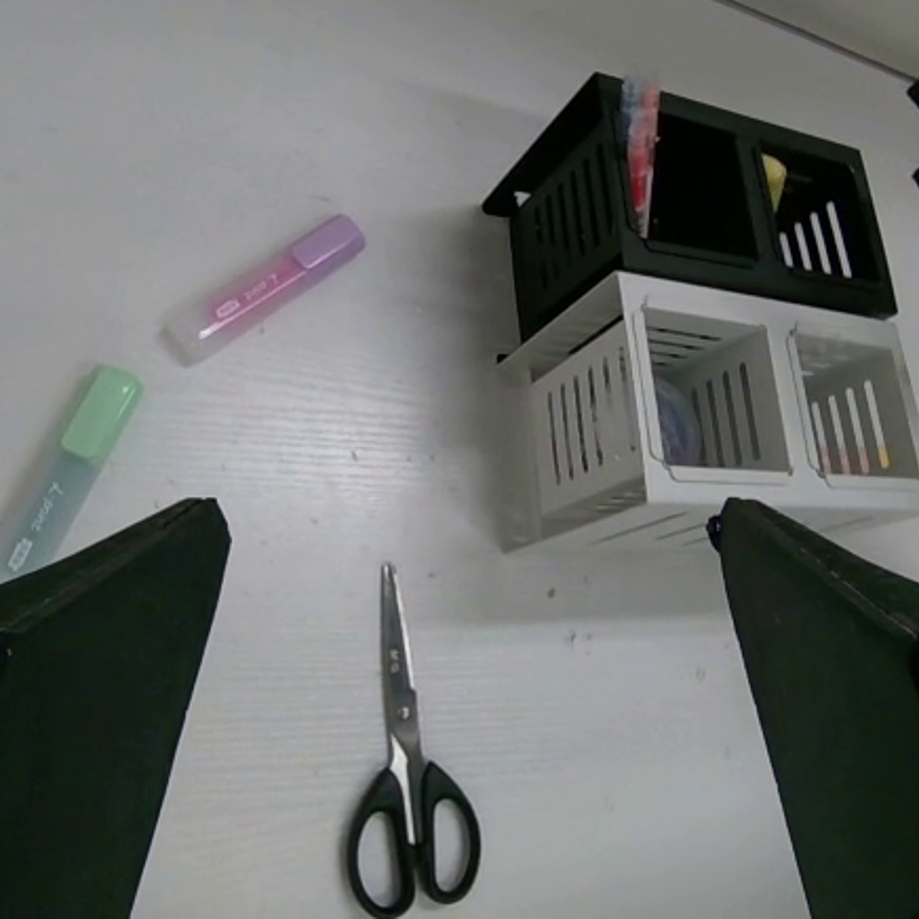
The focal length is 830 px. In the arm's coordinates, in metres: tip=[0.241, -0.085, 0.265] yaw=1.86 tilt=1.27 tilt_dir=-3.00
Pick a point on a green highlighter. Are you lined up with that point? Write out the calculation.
Green highlighter: pixel (41, 519)
Spot straight below the gripper: (233, 641)
Gap right in the picture ≈ -0.085 m
Gap up in the picture ≈ 0.045 m
Picture right, in the arm's axes = (cos(yaw), sin(yaw)) = (cos(1.86), sin(1.86)) = (-0.285, 0.958)
Picture up, in the arm's axes = (-sin(yaw), cos(yaw)) = (-0.958, -0.285)
Move = gap right * picture right + gap up * picture up = -0.085 * (-0.285, 0.958) + 0.045 * (-0.958, -0.285) = (-0.019, -0.094) m
New position = tip + move = (0.241, -0.085) + (-0.019, -0.094) = (0.222, -0.179) m
Length of the move = sqrt((-0.019)^2 + (-0.094)^2) = 0.096 m
Lined up (within 0.02 m)? 0.096 >= 0.02, so no
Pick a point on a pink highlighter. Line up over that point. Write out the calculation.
Pink highlighter: pixel (228, 313)
Spot straight below the gripper: (233, 641)
Gap right in the picture ≈ -0.021 m
Gap up in the picture ≈ 0.153 m
Picture right, in the arm's axes = (cos(yaw), sin(yaw)) = (cos(1.86), sin(1.86)) = (-0.285, 0.958)
Picture up, in the arm's axes = (-sin(yaw), cos(yaw)) = (-0.958, -0.285)
Move = gap right * picture right + gap up * picture up = -0.021 * (-0.285, 0.958) + 0.153 * (-0.958, -0.285) = (-0.141, -0.064) m
New position = tip + move = (0.241, -0.085) + (-0.141, -0.064) = (0.100, -0.149) m
Length of the move = sqrt((-0.141)^2 + (-0.064)^2) = 0.155 m
Lined up already (within 0.02 m)? 0.155 >= 0.02, so no
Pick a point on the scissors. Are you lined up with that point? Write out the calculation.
Scissors: pixel (409, 787)
Spot straight below the gripper: (233, 641)
Gap right in the picture ≈ 0.086 m
Gap up in the picture ≈ -0.063 m
Picture right, in the arm's axes = (cos(yaw), sin(yaw)) = (cos(1.86), sin(1.86)) = (-0.285, 0.958)
Picture up, in the arm's axes = (-sin(yaw), cos(yaw)) = (-0.958, -0.285)
Move = gap right * picture right + gap up * picture up = 0.086 * (-0.285, 0.958) + (-0.063) * (-0.958, -0.285) = (0.036, 0.100) m
New position = tip + move = (0.241, -0.085) + (0.036, 0.100) = (0.277, 0.015) m
Length of the move = sqrt(0.036^2 + 0.100^2) = 0.106 m
Lined up (within 0.02 m)? 0.106 >= 0.02, so no
